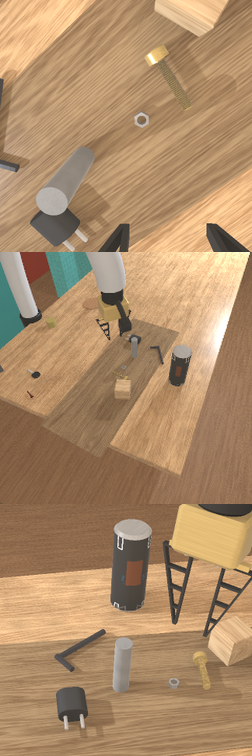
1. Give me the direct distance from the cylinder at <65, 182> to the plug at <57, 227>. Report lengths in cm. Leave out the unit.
8.9
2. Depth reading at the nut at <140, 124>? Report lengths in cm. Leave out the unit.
20.2
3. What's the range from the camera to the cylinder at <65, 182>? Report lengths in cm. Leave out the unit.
15.5
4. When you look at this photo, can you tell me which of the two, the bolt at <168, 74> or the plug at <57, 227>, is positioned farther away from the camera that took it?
plug
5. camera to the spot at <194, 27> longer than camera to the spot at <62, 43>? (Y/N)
N
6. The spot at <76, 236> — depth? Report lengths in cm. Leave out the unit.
24.7
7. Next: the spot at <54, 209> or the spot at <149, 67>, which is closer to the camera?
spot at <54, 209>
